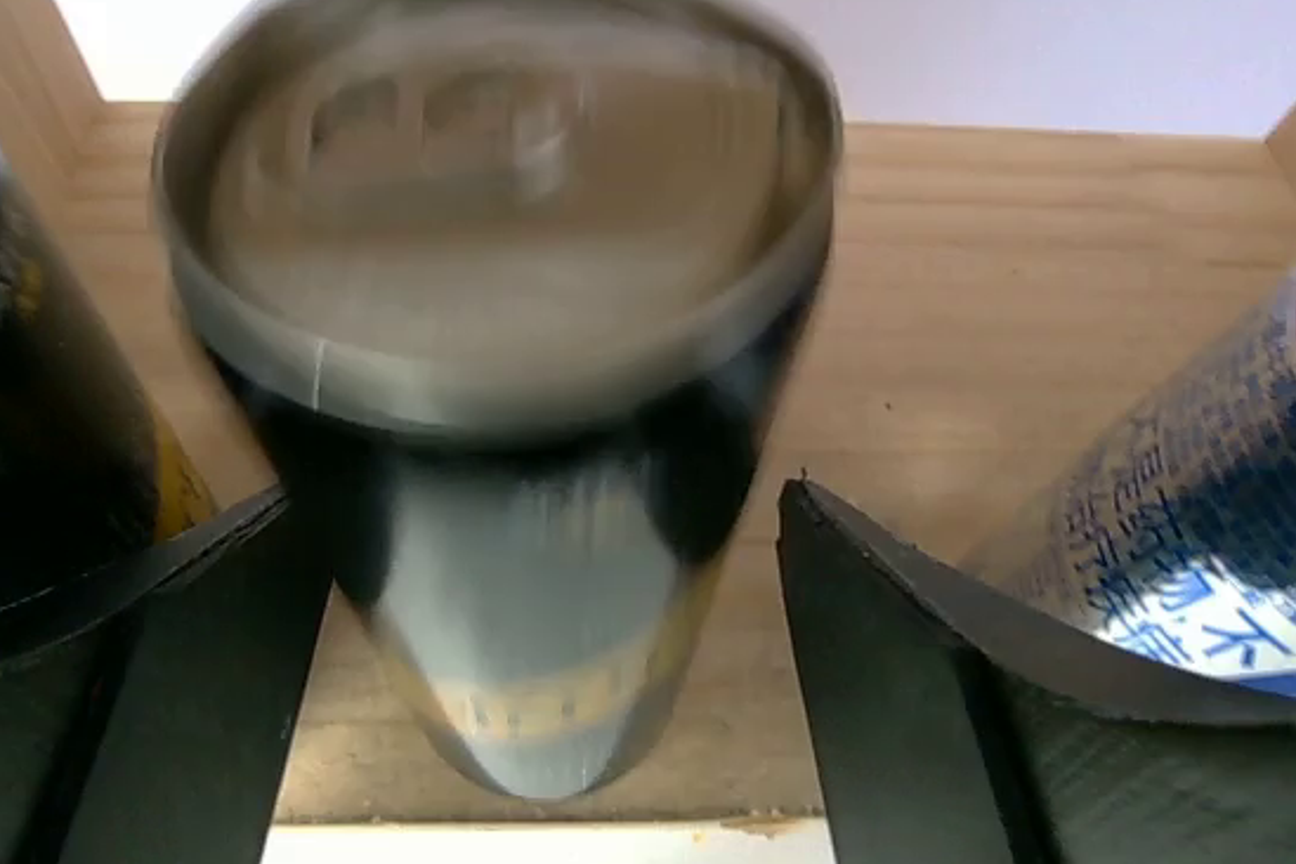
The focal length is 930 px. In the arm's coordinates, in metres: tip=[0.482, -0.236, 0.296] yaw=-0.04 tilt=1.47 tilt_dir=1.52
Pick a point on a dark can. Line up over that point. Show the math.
Dark can: at (494, 197)
Spot straight below the gripper: (557, 495)
Error right in the image ≈ -0.009 m
Error up in the image ≈ -0.016 m (as if seen from straight overhead; perspective puts the point's pixel above the landing spot)
Image right, in the arm's axes = (cos(yaw), sin(yaw)) = (cos(-0.04), sin(-0.04)) = (0.999, -0.040)
Image up, in the arm's axes = (-sin(yaw), cos(yaw)) = (0.040, 0.999)
Move = error right · image right + error up · image up = -0.009 · (0.999, -0.040) + (-0.016) · (0.040, 0.999) = (-0.010, -0.016) m
Target = tip + move = (0.482, -0.236) + (-0.010, -0.016) = (0.472, -0.252) m
Length of the move = √((-0.010)² + (-0.016)²) = 0.019 m
Lined up before moving (within 0.02 m)? 0.019 < 0.02, so yes
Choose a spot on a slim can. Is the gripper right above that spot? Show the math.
Slim can: at (1193, 544)
Spot straight below the gripper: (557, 495)
Error right in the image ≈ 0.076 m
Error up in the image ≈ -0.021 m
Image right, in the arm's axes = (cos(yaw), sin(yaw)) = (cos(-0.04), sin(-0.04)) = (0.999, -0.040)
Image up, in the arm's axes = (-sin(yaw), cos(yaw)) = (0.040, 0.999)
Move = error right · image right + error up · image up = 0.076 · (0.999, -0.040) + (-0.021) · (0.040, 0.999) = (0.075, -0.024) m
Target = tip + move = (0.482, -0.236) + (0.075, -0.024) = (0.557, -0.260) m
Length of the move = √(0.075² + (-0.024)²) = 0.079 m
Lined up (within 0.02 m)? 0.079 ≥ 0.02, so no
